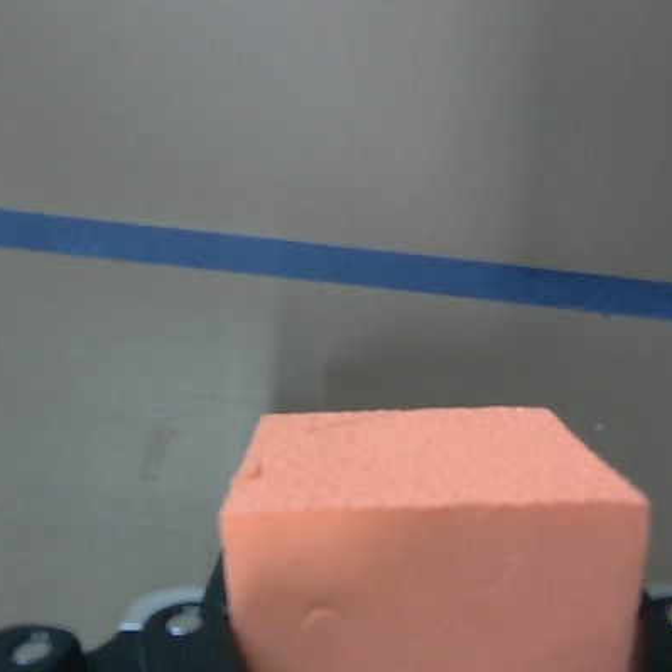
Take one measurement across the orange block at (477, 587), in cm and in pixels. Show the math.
True size ~ 5.5 cm
Edge pixels: (227, 587), (640, 587)
Size in the image = 640 - 227 = 413 px
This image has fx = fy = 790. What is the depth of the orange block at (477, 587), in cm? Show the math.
Depth = focal length * true size / size in the image = 790 * 5.5 / 413 = 10.5 cm
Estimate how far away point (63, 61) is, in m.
0.201
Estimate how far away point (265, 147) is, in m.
0.201
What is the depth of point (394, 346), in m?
0.203
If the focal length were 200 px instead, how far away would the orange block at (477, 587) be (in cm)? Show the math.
Depth = focal length * true size / size in the image = 200 * 5.5 / 413 = 2.7 cm
